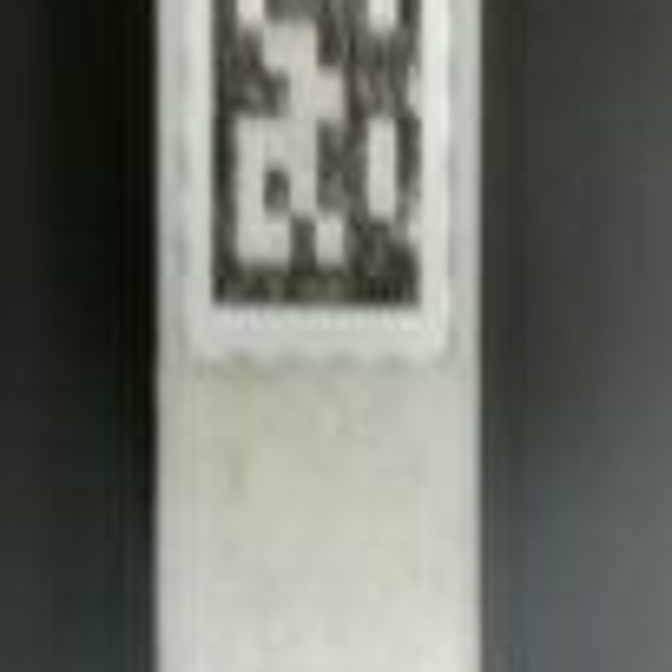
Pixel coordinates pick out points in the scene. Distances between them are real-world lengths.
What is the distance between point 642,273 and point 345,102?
4.9 cm

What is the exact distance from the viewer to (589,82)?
129mm

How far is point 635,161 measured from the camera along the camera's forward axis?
12.9 centimetres

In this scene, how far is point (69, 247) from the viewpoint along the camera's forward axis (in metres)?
0.125

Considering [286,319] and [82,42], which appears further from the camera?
[82,42]

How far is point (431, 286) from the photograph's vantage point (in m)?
0.096

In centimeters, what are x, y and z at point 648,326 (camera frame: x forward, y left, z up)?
(12.9, -3.8, 0.1)

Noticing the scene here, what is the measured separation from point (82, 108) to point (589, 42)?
0.061 m

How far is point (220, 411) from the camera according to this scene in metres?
0.094

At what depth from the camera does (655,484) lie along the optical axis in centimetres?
12.8

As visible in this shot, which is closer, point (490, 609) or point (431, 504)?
point (431, 504)

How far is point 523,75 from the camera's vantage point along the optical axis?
5.07 inches

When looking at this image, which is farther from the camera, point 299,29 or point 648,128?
point 648,128

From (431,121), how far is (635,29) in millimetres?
44

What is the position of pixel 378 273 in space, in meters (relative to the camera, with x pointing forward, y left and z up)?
(0.096, -0.004, 0.003)

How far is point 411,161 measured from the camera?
0.097m

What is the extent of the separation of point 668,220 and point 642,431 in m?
0.015

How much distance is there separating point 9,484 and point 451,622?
58 mm

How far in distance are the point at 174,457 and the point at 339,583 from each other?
0.053ft

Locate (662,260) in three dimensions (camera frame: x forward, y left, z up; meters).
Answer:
(0.129, -0.039, 0.005)

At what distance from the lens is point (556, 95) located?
12.9 centimetres
